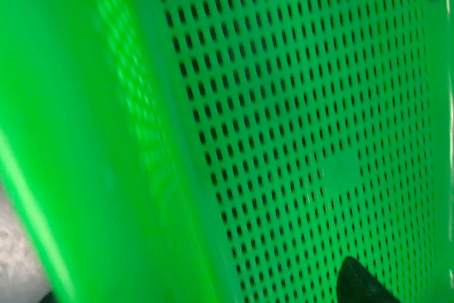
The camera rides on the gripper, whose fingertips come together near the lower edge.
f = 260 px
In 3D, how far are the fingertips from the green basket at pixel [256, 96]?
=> Around 9.4 centimeters to the green basket.
